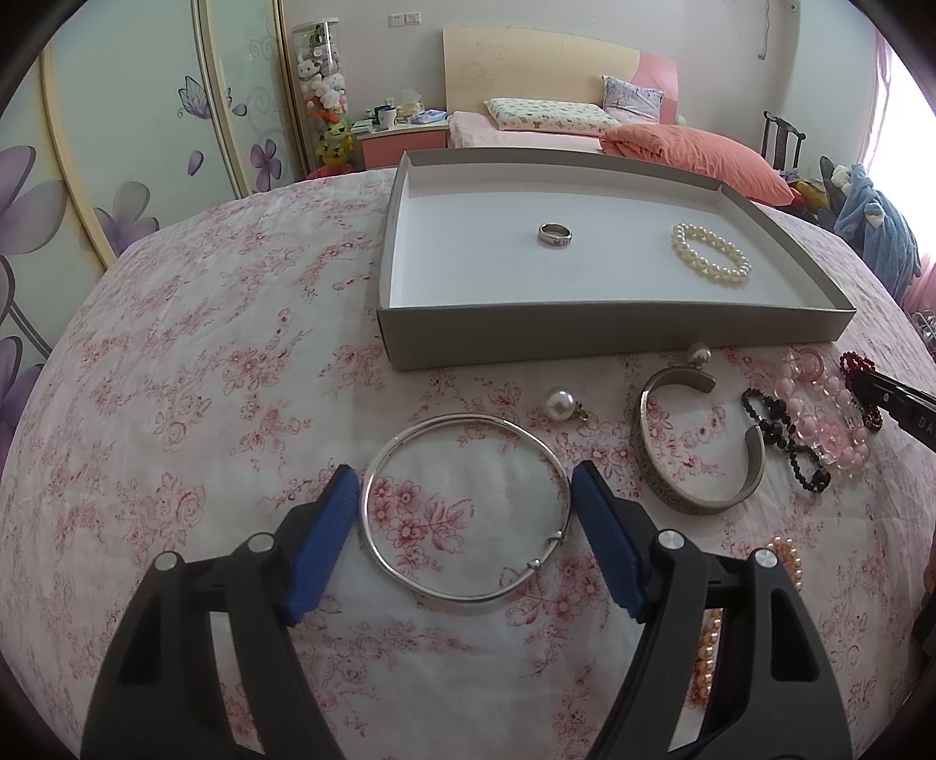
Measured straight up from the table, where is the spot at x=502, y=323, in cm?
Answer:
~2.7 centimeters
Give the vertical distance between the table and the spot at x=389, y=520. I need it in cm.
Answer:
~0.0 centimeters
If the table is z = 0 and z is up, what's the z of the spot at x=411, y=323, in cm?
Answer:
~3.0 centimeters
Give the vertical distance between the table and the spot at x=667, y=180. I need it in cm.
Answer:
~2.2 centimeters
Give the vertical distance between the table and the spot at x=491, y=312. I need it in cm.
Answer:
~3.3 centimeters
